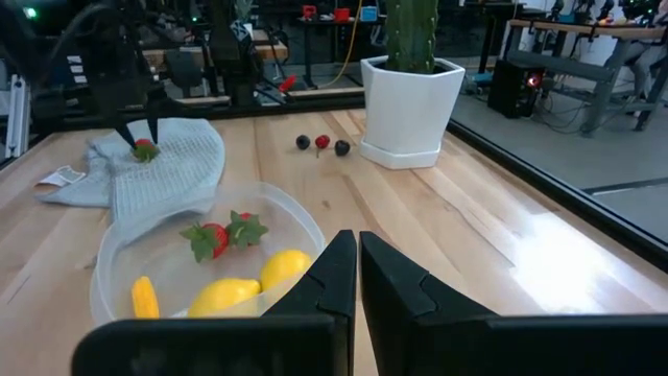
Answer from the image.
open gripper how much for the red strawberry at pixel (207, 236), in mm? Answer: 33
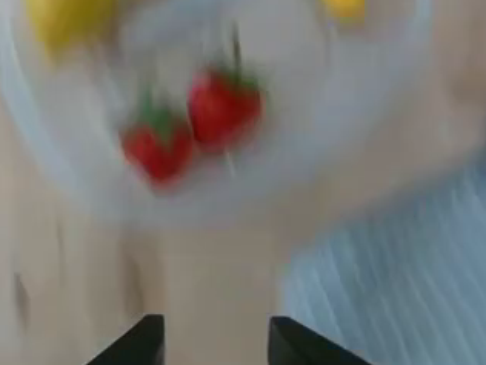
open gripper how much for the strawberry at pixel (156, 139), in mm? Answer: 39
